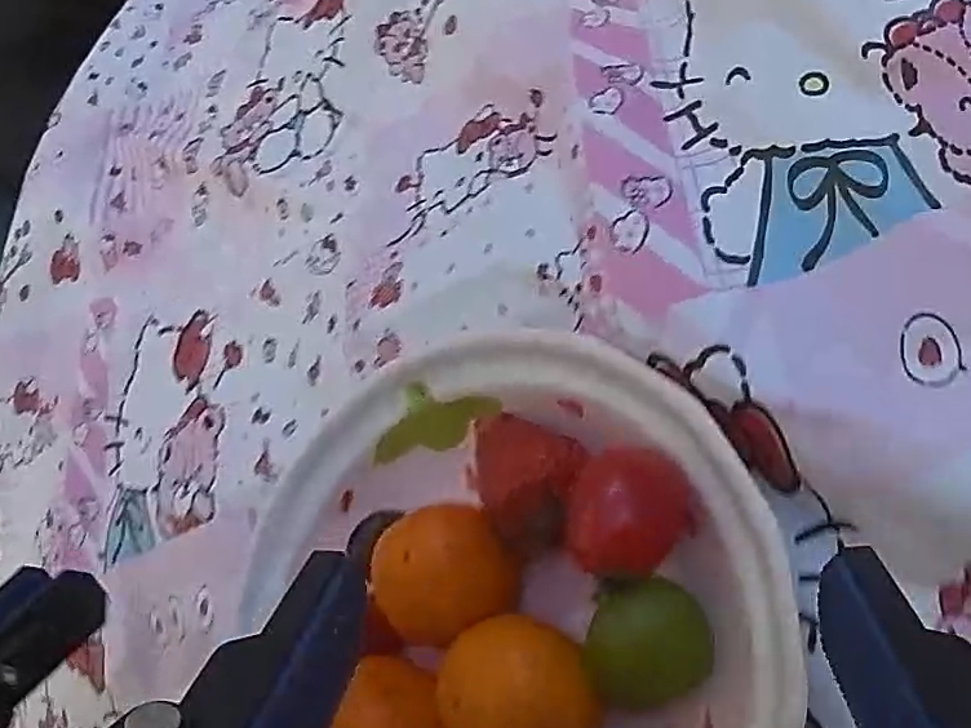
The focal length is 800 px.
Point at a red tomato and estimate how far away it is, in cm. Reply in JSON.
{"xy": [626, 509], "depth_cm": 18.6}
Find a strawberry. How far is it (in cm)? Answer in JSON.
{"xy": [527, 467], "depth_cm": 20.8}
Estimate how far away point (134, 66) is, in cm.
46.8
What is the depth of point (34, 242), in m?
0.412
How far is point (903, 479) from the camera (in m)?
0.161
